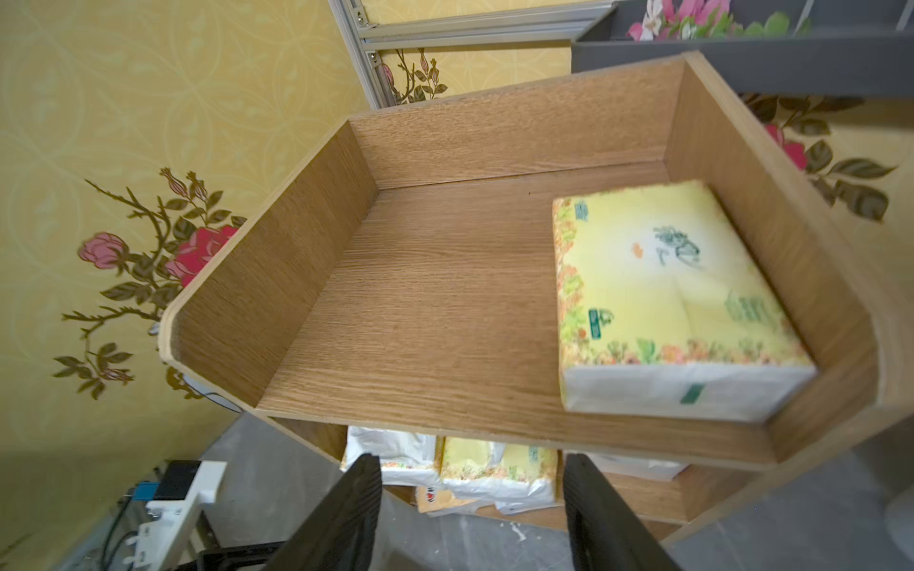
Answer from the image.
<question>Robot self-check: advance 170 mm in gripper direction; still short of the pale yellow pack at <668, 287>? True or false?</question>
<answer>false</answer>
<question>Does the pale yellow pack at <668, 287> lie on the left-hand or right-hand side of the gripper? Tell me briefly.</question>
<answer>Right, judging by the image.</answer>
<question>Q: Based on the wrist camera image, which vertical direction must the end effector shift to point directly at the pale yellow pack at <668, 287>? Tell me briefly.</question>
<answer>Up, in the image.</answer>
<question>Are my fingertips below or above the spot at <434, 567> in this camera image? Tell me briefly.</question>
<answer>The fingertips appear above the spot at <434, 567> in the camera image.</answer>
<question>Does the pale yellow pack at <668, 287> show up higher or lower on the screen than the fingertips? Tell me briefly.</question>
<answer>In the picture, the pale yellow pack at <668, 287> appears higher than the fingertips.</answer>
